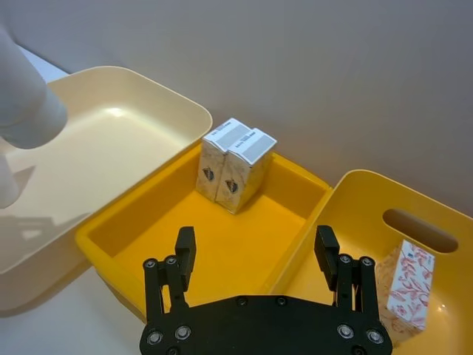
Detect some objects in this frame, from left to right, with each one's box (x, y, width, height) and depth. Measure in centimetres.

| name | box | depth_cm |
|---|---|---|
| beige plastic bin | [0, 67, 212, 245] | 50.2 |
| yellow plastic bin | [76, 146, 254, 168] | 35.7 |
| small cardboard box | [196, 118, 55, 83] | 34.1 |
| small cardboard box | [216, 129, 60, 84] | 32.7 |
| yellow plastic bin | [267, 170, 206, 185] | 35.1 |
| small cardboard box | [376, 240, 59, 106] | 29.4 |

